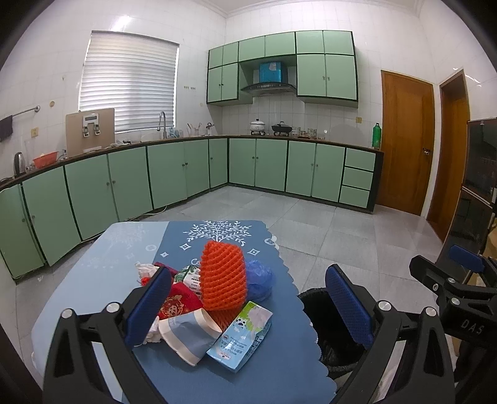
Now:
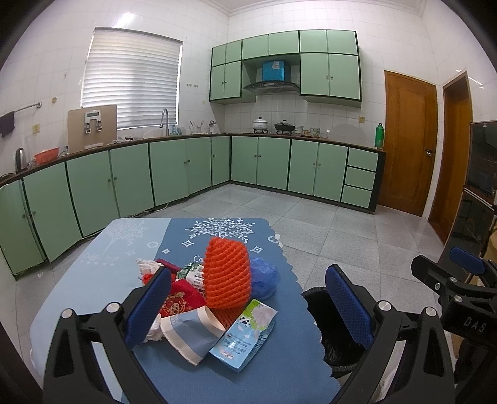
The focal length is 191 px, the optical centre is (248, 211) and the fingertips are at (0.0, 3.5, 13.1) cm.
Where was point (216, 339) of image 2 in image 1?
[213, 341]
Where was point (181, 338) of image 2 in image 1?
[179, 339]
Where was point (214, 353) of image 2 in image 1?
[211, 354]
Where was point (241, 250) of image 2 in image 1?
[236, 253]
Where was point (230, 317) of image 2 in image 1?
[226, 319]
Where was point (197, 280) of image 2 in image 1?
[194, 283]
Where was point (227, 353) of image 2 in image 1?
[224, 354]
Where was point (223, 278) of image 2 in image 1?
[219, 281]
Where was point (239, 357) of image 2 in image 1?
[235, 358]
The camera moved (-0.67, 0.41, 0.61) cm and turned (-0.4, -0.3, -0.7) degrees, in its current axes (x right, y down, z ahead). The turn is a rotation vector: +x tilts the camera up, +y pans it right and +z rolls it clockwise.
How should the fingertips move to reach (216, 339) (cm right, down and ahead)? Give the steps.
In image 1: (213, 341)
Lens distortion: too large to triangulate
Depth by eye ≈ 21.3 cm
Right of the camera ≈ -4.4 cm
Down from the camera ≈ 17.4 cm
From the fingertips = (right, down, depth) − fingertips = (-4.4, 17.4, 21.3) − (0.0, 3.5, 13.1) = (-4.4, 13.9, 8.2) cm
Between the fingers? no
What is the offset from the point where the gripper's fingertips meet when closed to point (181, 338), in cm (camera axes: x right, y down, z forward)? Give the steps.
In image 1: (179, 339)
Lens distortion: too large to triangulate
Depth by eye ≈ 20.6 cm
Right of the camera ≈ -9.2 cm
Down from the camera ≈ 17.4 cm
From the fingertips = (right, down, depth) − fingertips = (-9.2, 17.4, 20.6) − (0.0, 3.5, 13.1) = (-9.2, 13.9, 7.5) cm
Between the fingers? no
